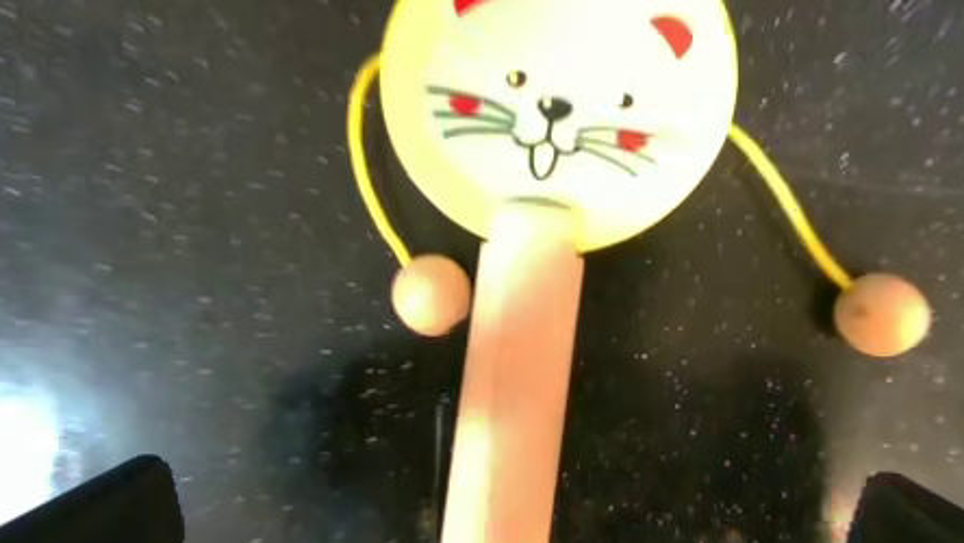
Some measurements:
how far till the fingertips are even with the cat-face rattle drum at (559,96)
2.2 centimetres
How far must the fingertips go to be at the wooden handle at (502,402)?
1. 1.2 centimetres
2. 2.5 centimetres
1. 1.2 centimetres
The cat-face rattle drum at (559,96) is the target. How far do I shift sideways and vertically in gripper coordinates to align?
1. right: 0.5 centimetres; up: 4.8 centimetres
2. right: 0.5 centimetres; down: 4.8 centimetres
1. right: 0.5 centimetres; up: 4.8 centimetres
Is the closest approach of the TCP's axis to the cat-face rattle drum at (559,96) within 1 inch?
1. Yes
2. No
2. No
